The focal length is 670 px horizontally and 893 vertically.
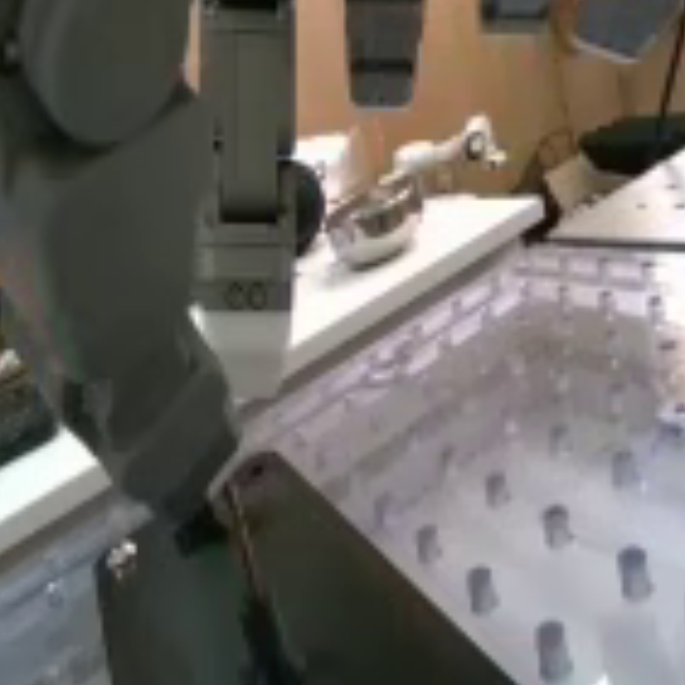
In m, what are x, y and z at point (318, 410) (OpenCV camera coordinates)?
(-0.011, 0.022, 0.291)

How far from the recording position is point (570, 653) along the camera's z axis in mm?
138

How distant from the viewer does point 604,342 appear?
243mm

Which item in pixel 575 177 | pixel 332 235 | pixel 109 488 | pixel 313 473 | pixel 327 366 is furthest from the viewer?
pixel 575 177

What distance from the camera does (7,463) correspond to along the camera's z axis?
640 millimetres

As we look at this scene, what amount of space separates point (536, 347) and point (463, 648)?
141mm

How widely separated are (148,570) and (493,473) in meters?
0.11

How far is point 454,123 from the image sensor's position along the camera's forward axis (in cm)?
293.3

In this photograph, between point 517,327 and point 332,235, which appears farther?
point 332,235

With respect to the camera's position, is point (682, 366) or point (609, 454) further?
point (682, 366)

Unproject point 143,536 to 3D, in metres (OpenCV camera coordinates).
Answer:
(-0.068, 0.050, 0.232)

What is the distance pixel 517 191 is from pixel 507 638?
311.2cm

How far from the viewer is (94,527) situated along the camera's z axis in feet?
0.91

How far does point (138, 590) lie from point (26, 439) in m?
0.51

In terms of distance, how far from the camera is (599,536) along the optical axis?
163mm

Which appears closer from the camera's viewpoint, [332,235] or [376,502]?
[376,502]

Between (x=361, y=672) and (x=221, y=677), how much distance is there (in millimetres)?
37

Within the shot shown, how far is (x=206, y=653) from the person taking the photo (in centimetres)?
16.8

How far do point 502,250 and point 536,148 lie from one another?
2636 mm

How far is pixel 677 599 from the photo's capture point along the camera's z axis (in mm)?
138

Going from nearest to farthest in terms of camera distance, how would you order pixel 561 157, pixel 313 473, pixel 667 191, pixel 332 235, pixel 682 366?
pixel 682 366 → pixel 313 473 → pixel 667 191 → pixel 332 235 → pixel 561 157

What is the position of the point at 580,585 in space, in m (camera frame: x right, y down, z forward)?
(0.054, 0.041, 0.152)

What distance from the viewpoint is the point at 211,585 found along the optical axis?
0.19m
